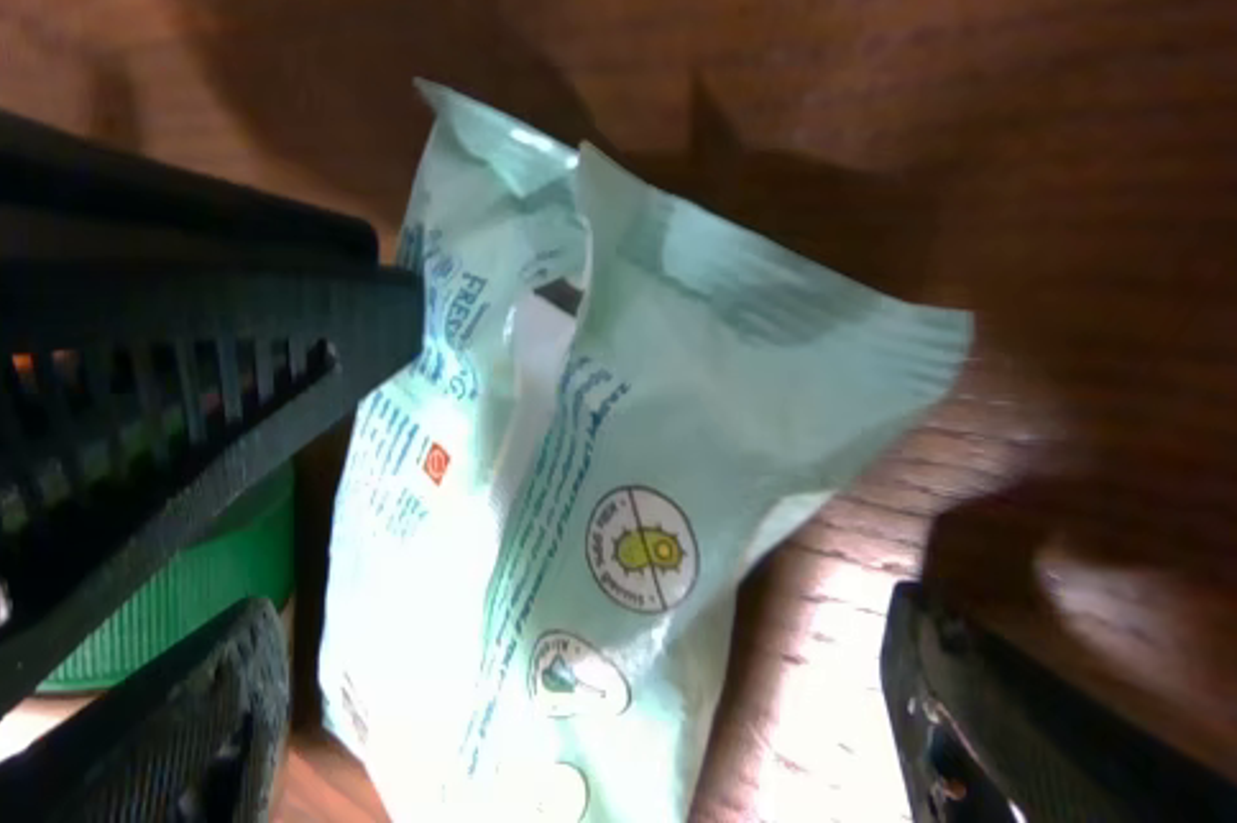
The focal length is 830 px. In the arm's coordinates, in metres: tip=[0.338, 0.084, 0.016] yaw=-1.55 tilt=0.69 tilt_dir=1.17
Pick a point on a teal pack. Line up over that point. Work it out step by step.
Teal pack: pixel (578, 481)
Going straight down, the gripper lands at: (606, 635)
Gap right in the image ≈ -0.005 m
Gap up in the image ≈ 0.018 m
Image right, in the arm's axes = (cos(yaw), sin(yaw)) = (cos(-1.55), sin(-1.55)) = (0.021, -1.000)
Image up, in the arm's axes = (-sin(yaw), cos(yaw)) = (1.000, 0.021)
Move = gap right × image right + gap up × image up = -0.005 × (0.021, -1.000) + 0.018 × (1.000, 0.021) = (0.018, 0.005) m
Goal = tip + move = (0.338, 0.084) + (0.018, 0.005) = (0.356, 0.089) m
Distance to move = √(0.018² + 0.005²) = 0.019 m
Already lined up (within 0.02 m)? 0.019 < 0.02, so yes
